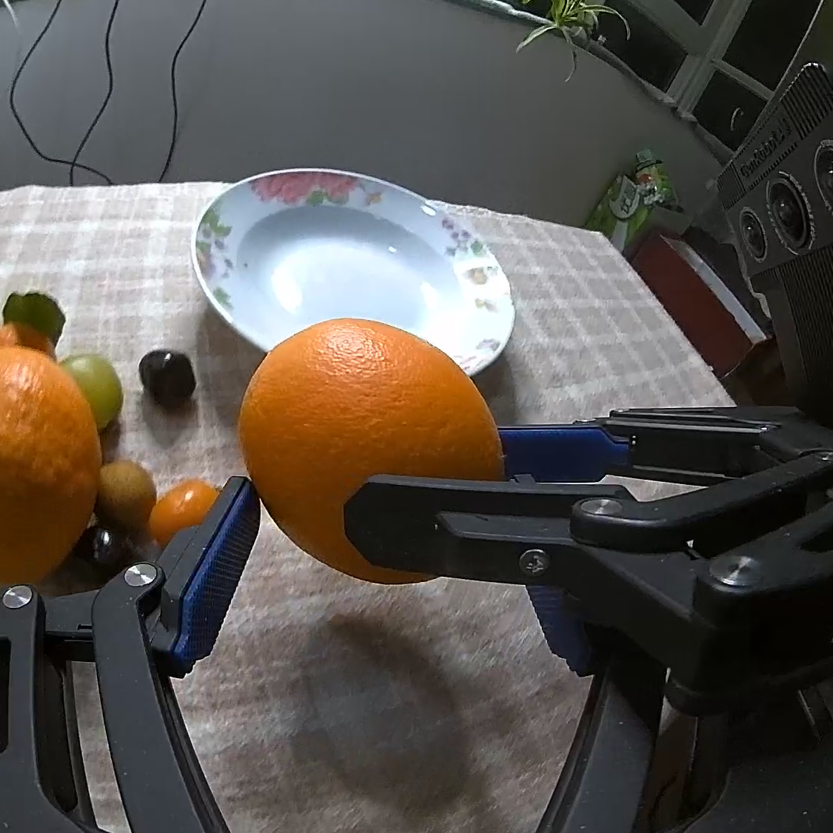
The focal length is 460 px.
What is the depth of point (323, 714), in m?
0.119
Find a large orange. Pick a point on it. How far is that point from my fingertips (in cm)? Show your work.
Where the fingertips would meet: pixel (382, 483), depth ≈ 13.1 cm
Large orange: pixel (348, 402), depth ≈ 9.5 cm
Forward = object depth - fingertip depth = 9.5 - 13.1 = -3.6 cm
Right of the fingertips ≈ -0.7 cm
Down from the fingertips ≈ -2.7 cm
Distance = sqrt(forward^2 + right^2 + down^2) = sqrt((-3.6)^2 + (-0.7)^2 + (-2.7)^2) = 4.6 cm
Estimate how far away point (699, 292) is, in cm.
70.0
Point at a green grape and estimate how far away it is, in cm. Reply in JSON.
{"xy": [97, 378], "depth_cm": 15.1}
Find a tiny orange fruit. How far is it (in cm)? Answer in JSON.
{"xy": [184, 506], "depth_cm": 13.7}
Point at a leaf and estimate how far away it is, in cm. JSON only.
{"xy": [31, 309], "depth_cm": 14.5}
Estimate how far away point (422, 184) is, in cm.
69.0
